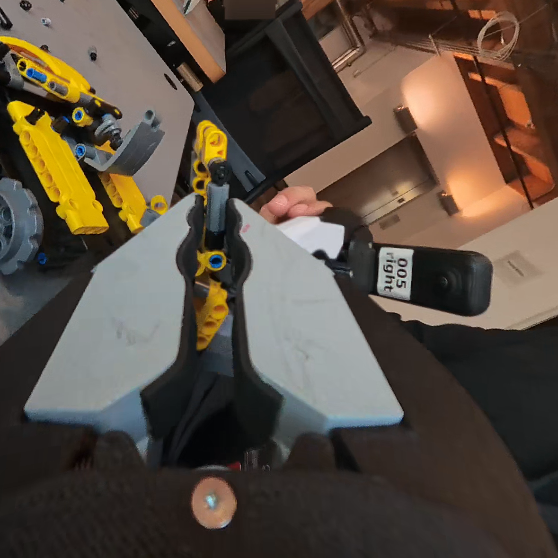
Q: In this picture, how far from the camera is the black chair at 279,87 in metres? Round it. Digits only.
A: 1.1
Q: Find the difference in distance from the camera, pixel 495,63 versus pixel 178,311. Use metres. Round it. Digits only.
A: 4.3
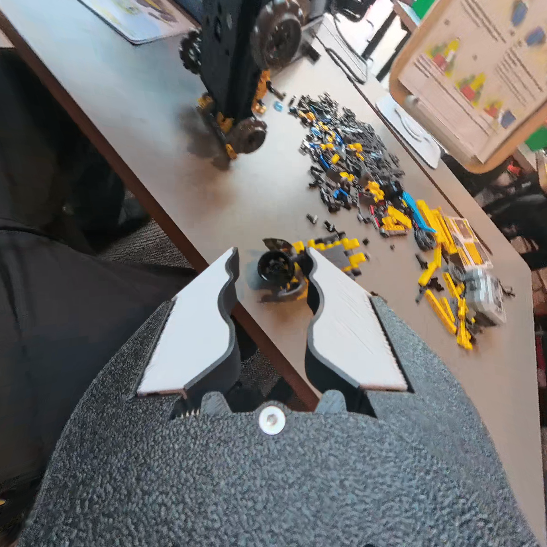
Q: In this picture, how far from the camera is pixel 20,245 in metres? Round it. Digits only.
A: 0.2
